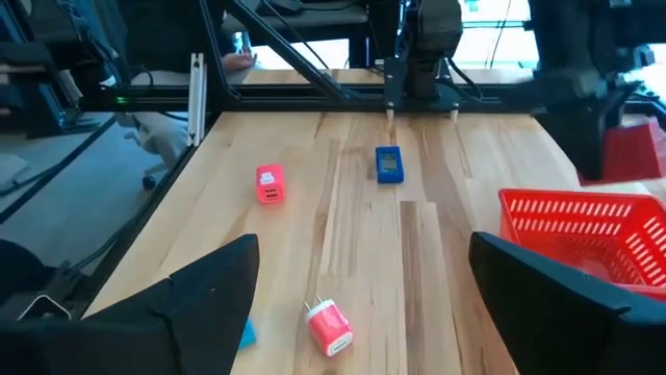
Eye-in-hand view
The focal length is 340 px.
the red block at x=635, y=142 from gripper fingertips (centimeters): 28.0
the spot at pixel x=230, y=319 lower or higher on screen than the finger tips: lower
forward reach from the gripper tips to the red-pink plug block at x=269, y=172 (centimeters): 32.0
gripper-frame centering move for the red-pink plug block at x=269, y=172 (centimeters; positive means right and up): -10.2, -8.0
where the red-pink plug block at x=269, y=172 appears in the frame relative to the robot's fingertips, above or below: above
